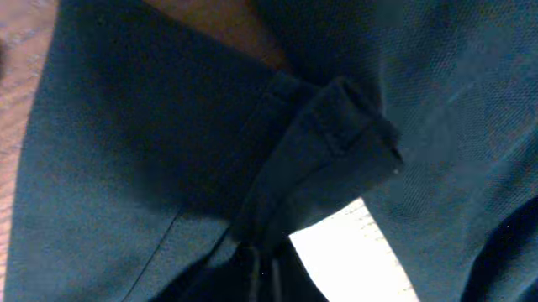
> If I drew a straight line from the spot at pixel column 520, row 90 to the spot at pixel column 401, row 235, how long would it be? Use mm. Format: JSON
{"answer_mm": 62}
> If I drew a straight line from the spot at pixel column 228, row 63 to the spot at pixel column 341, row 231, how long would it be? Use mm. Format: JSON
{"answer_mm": 75}
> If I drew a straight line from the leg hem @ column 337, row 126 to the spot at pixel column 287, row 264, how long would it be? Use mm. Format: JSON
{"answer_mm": 43}
